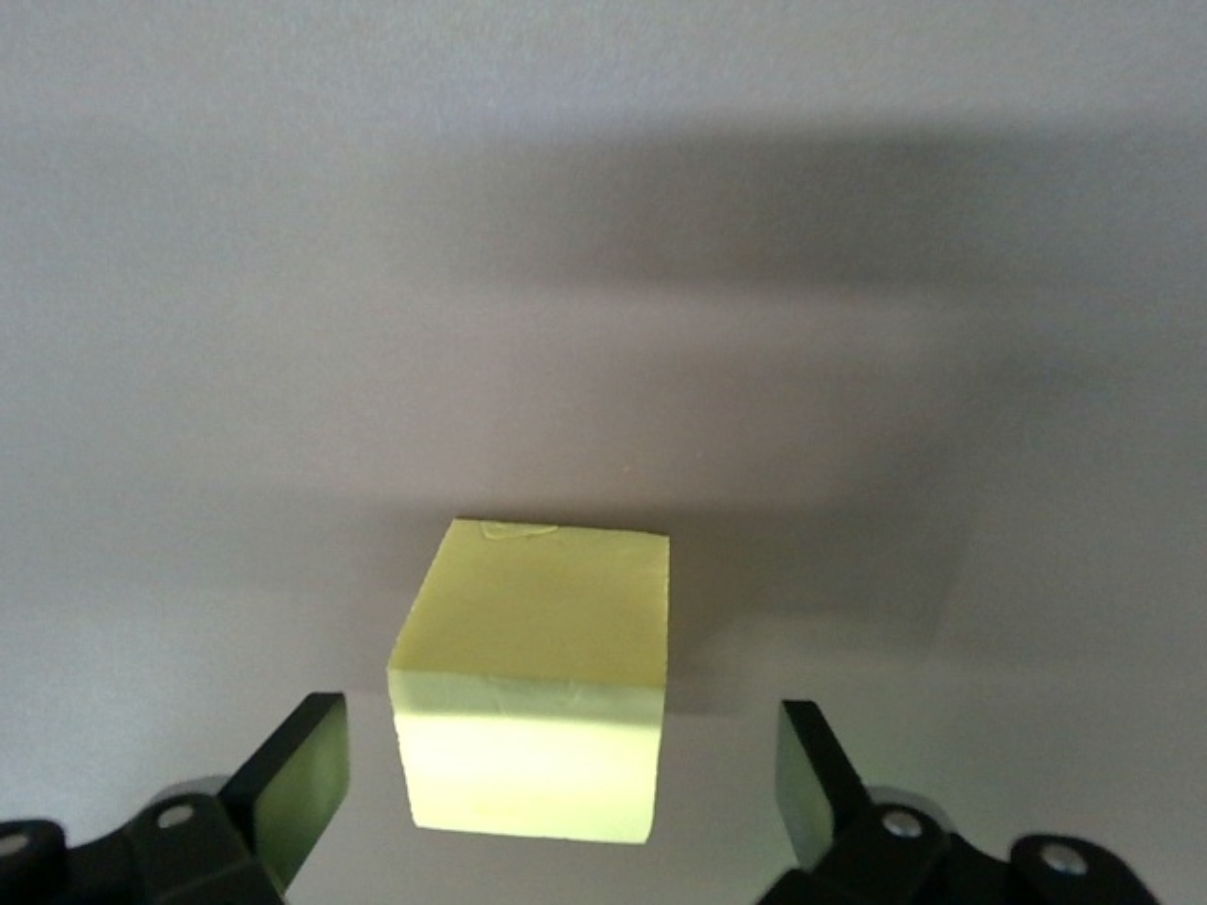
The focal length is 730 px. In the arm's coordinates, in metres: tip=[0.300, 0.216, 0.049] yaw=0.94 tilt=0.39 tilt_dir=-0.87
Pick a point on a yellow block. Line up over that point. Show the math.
Yellow block: at (538, 662)
Where the gripper would land: (563, 736)
Error right in the picture ≈ -0.005 m
Error up in the picture ≈ 0.017 m
Picture right, in the arm's axes = (cos(yaw), sin(yaw)) = (cos(0.94), sin(0.94)) = (0.590, 0.808)
Picture up, in the arm's axes = (-sin(yaw), cos(yaw)) = (-0.808, 0.590)
Move = error right * picture right + error up * picture up = -0.005 * (0.590, 0.808) + 0.017 * (-0.808, 0.590) = (-0.017, 0.006) m
Target = tip + move = (0.300, 0.216) + (-0.017, 0.006) = (0.283, 0.222) m
Length of the move = sqrt((-0.017)^2 + 0.006^2) = 0.018 m
Lined up to begin with (within 0.02 m)? 0.018 < 0.02, so yes
